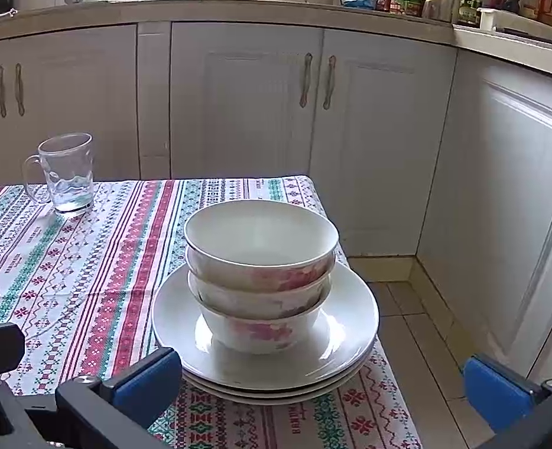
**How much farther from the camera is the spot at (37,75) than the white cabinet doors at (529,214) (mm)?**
The spot at (37,75) sits 217 millimeters further back.

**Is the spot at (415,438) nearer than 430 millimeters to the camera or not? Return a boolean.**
True

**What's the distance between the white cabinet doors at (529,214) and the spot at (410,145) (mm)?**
About 472 millimeters.

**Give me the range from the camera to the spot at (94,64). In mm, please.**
1010 millimeters from the camera.

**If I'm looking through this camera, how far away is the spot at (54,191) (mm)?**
Maybe 552 millimeters.

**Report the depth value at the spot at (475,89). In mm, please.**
Roughly 984 millimeters.

